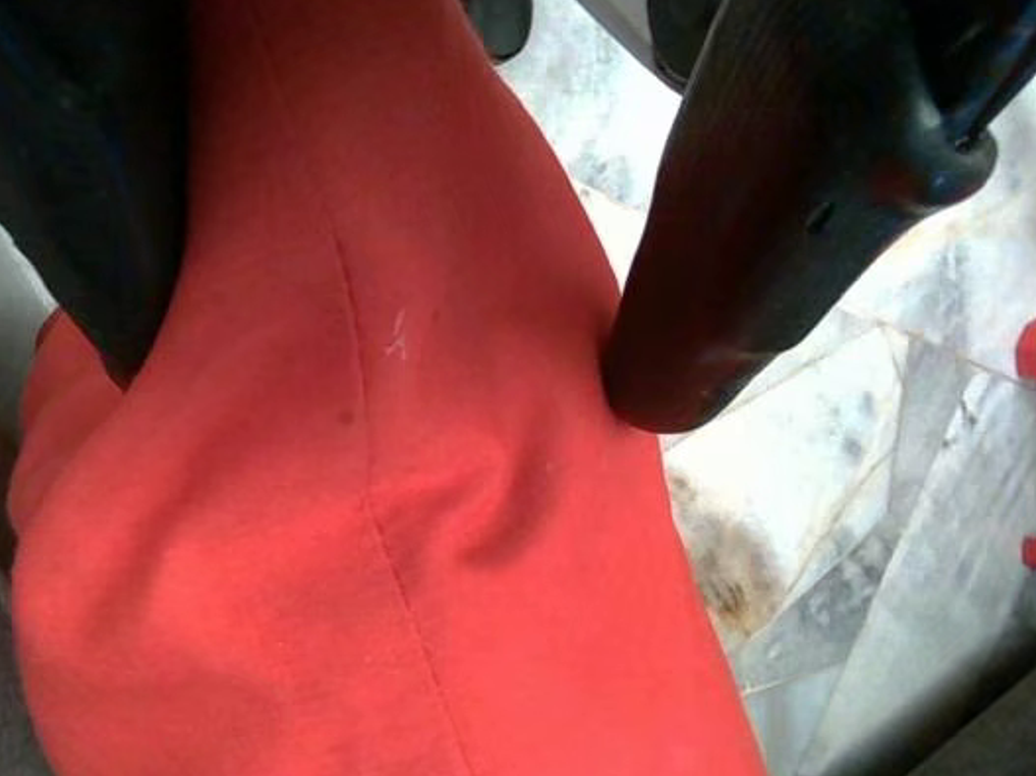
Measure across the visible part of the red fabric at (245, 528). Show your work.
Real size ≈ 7.0 cm
Edges: (15, 599), (611, 418)
Size in the image = √((611 − 15)² + (599 − 418)²) = 623 px
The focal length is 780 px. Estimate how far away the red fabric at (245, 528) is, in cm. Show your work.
Depth = focal length × real size ÷ size in the image = 780 × 7.0 ÷ 623 = 8.8 cm
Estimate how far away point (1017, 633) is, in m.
1.045
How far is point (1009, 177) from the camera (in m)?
0.840
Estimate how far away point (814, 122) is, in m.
0.057
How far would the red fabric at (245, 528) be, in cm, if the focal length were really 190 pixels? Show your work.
Depth = focal length × real size ÷ size in the image = 190 × 7.0 ÷ 623 = 2.1 cm
